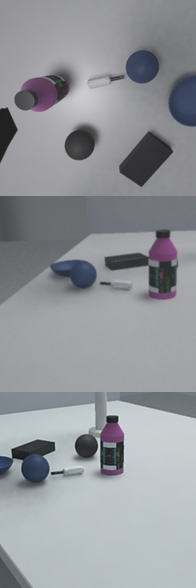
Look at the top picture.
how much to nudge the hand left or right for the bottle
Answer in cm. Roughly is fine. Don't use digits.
eleven centimetres left
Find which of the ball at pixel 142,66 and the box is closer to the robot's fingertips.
the ball
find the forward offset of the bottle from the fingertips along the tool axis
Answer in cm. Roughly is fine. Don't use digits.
fifteen centimetres
